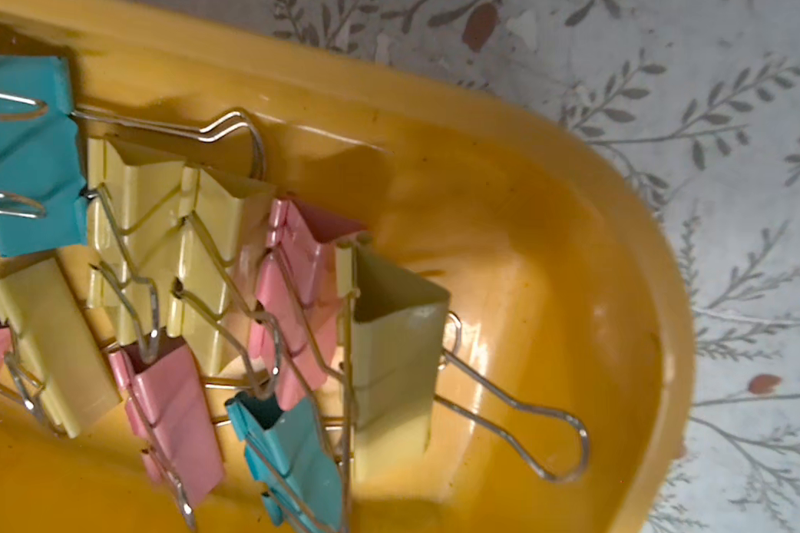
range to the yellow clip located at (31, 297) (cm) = 15.7
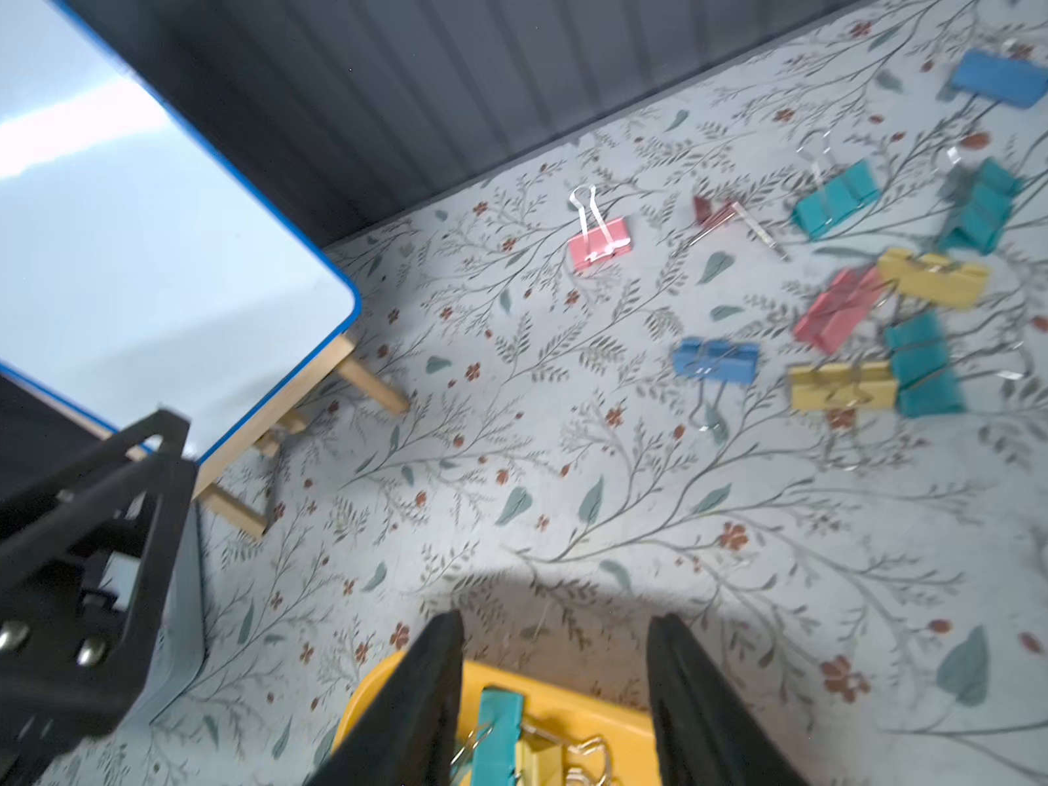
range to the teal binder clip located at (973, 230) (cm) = 25.8
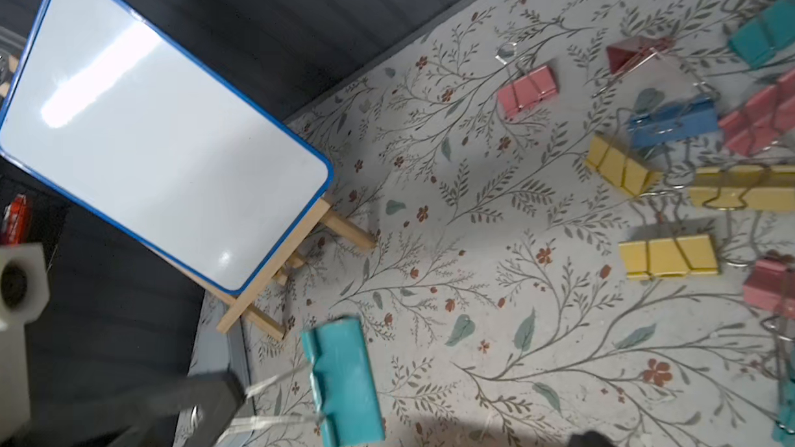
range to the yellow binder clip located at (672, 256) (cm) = 28.2
